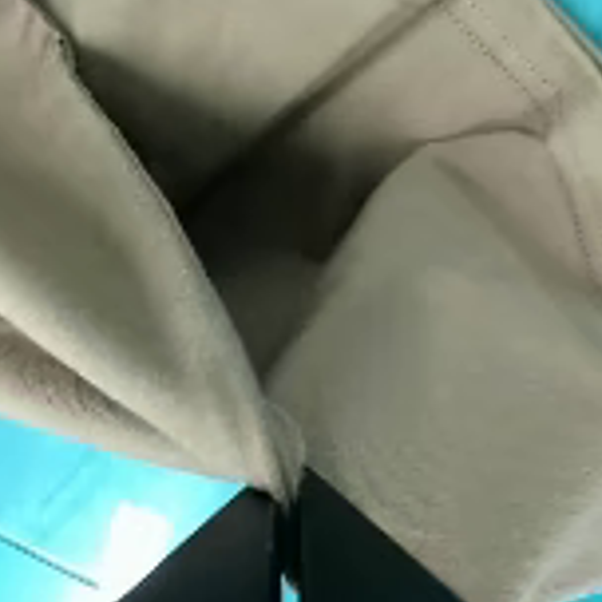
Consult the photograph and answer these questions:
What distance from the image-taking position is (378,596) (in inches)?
4.57

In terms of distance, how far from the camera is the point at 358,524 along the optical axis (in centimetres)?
14.0

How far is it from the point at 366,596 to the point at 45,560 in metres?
0.331

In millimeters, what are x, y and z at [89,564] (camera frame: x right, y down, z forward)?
(-97, 120, 404)

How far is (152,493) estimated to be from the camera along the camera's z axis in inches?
14.94

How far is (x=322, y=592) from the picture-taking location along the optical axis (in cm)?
12.1

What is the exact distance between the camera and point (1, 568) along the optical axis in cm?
42.2

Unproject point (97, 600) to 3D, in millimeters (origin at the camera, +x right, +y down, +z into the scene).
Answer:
(-95, 139, 411)

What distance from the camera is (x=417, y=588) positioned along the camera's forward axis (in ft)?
0.390

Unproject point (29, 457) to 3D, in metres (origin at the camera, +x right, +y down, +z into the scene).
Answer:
(-0.120, 0.069, 0.393)

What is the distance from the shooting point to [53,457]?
0.389 metres

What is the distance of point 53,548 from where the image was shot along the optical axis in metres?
0.406

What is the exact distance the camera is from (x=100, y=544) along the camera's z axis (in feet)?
1.303
